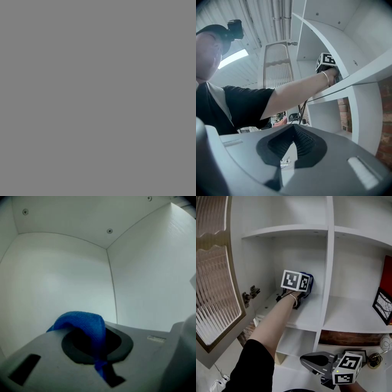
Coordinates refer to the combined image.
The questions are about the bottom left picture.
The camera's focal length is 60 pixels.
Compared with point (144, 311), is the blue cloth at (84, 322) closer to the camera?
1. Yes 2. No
1.
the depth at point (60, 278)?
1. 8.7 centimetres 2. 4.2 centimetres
1.
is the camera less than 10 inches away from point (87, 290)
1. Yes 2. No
1.
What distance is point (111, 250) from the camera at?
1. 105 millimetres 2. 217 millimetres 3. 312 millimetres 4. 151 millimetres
4.
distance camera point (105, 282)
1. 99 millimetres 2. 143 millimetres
2.
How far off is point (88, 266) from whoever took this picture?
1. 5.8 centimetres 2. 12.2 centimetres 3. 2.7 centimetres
2.
